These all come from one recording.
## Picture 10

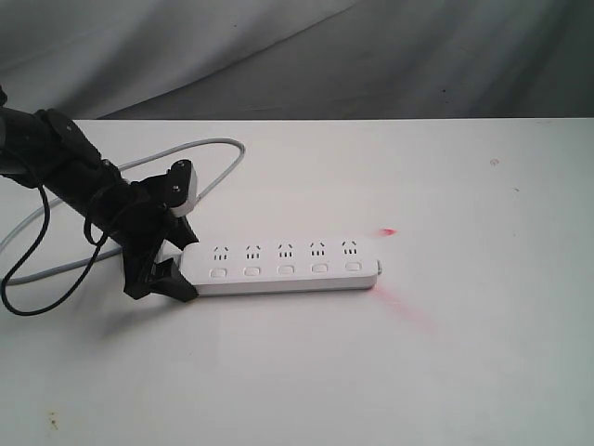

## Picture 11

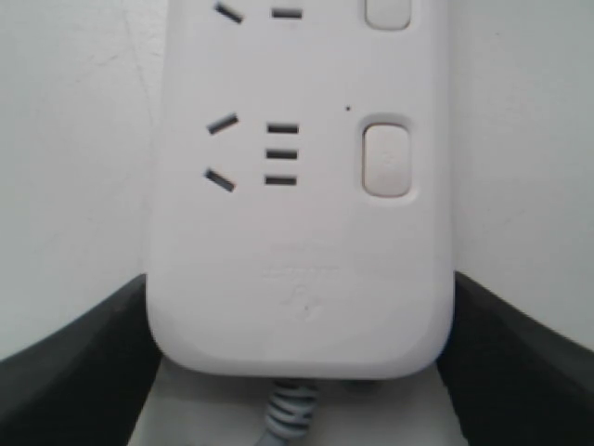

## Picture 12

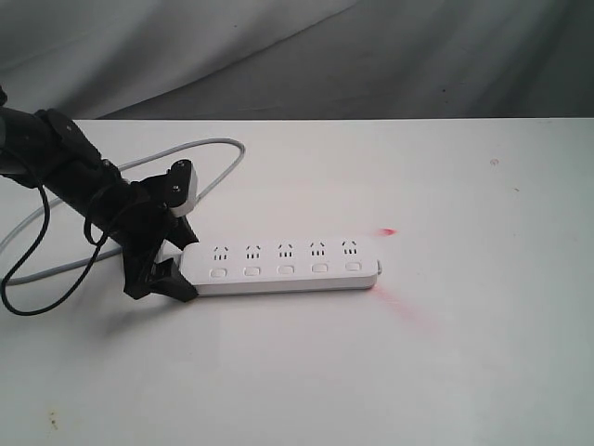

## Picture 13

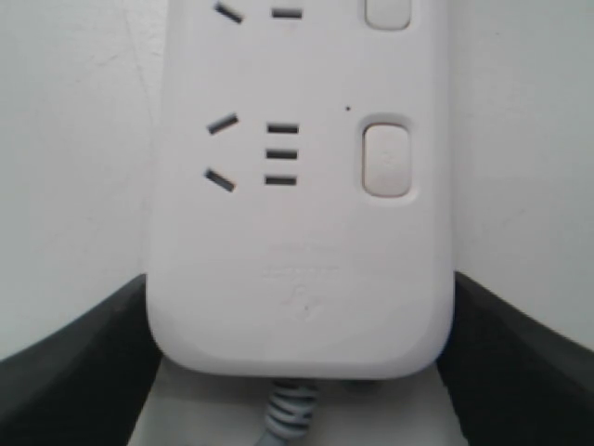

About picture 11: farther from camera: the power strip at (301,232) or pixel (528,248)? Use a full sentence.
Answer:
In terms of distance to the camera, between the power strip at (301,232) and pixel (528,248) the larger belongs to pixel (528,248).
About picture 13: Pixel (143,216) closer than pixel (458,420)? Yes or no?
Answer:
No.
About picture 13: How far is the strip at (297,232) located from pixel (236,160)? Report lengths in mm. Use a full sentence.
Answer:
The vector from the strip at (297,232) to pixel (236,160) has a length of 22 millimetres.
